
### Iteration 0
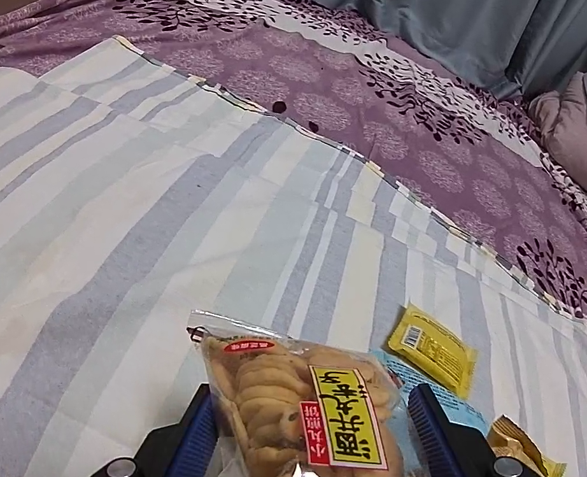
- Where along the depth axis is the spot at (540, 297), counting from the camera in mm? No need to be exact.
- The camera is 532 mm from the spot at (540, 297).
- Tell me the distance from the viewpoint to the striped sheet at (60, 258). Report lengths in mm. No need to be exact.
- I'd say 223 mm.
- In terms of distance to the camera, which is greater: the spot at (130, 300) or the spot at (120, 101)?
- The spot at (120, 101) is farther.

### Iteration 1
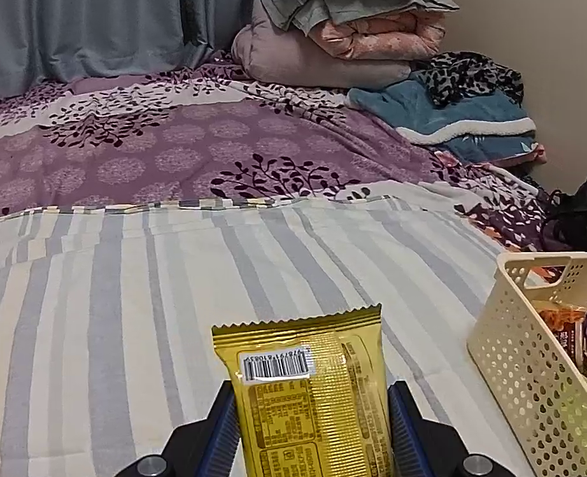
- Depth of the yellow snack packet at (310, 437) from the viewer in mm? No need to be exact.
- Estimated at 100 mm.
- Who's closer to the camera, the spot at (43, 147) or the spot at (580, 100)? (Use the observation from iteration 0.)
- The spot at (43, 147), by the look of it.
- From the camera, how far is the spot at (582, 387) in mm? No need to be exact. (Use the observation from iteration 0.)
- Around 338 mm.
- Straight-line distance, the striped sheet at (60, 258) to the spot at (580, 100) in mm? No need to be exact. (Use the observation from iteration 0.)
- Looks like 1401 mm.
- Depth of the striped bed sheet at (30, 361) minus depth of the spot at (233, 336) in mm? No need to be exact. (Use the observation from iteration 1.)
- 170 mm farther.
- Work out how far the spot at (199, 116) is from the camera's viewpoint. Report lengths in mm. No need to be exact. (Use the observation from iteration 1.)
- Somewhere near 950 mm.
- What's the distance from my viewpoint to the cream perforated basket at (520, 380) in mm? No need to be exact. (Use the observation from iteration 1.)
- 281 mm.
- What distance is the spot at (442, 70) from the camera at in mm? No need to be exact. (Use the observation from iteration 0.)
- Close to 1064 mm.
